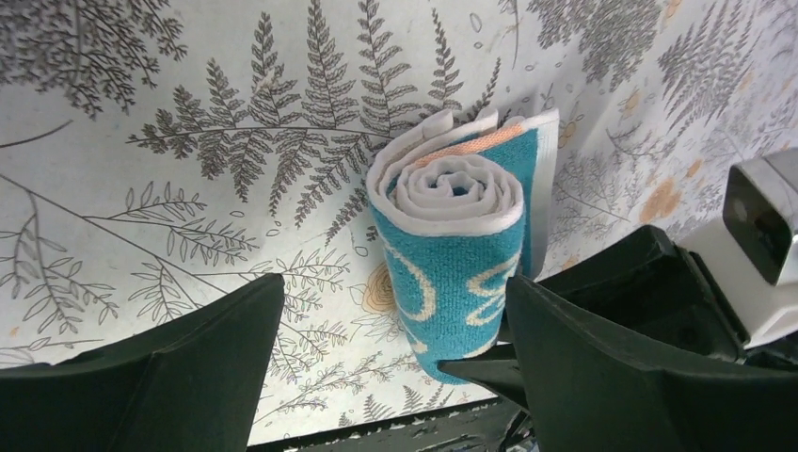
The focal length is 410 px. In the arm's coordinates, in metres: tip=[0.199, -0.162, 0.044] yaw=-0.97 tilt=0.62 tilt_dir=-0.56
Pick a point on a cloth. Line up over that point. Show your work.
Cloth: pixel (450, 193)
Where the gripper would land: (342, 226)
Offset right in the picture ≈ 0.031 m
Offset up in the picture ≈ 0.024 m
Picture right, in the arm's axes = (cos(yaw), sin(yaw)) = (cos(-0.97), sin(-0.97)) = (0.565, -0.825)
Picture up, in the arm's axes = (-sin(yaw), cos(yaw)) = (0.825, 0.565)
Move = offset right · picture right + offset up · picture up = 0.031 · (0.565, -0.825) + 0.024 · (0.825, 0.565) = (0.037, -0.012) m
Target = tip + move = (0.199, -0.162) + (0.037, -0.012) = (0.236, -0.174) m
Distance to move = √(0.037² + (-0.012)²) = 0.039 m
Lined up before the move (within 0.02 m)? 0.039 ≥ 0.02, so no
